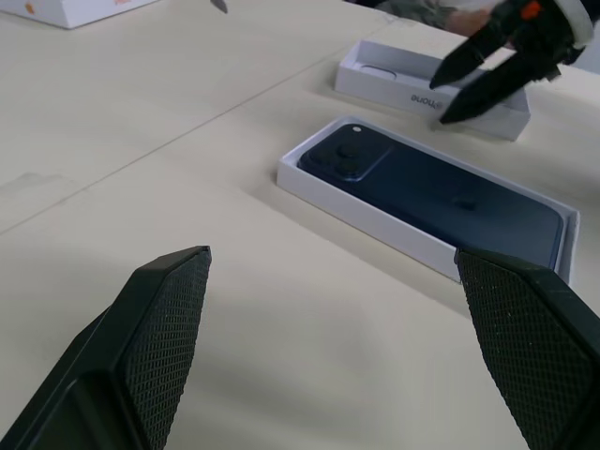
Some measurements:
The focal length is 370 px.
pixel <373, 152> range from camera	0.25 m
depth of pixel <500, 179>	0.26 m
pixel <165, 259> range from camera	0.08 m
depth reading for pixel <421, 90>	0.34 m
